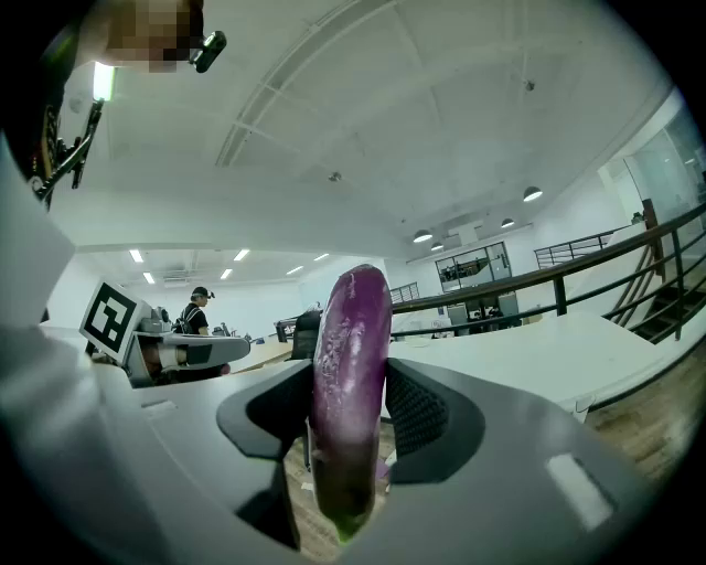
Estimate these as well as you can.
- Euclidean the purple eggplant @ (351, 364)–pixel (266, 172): 11.0 feet
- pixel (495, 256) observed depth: 20.2 feet
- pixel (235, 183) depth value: 7.4 feet
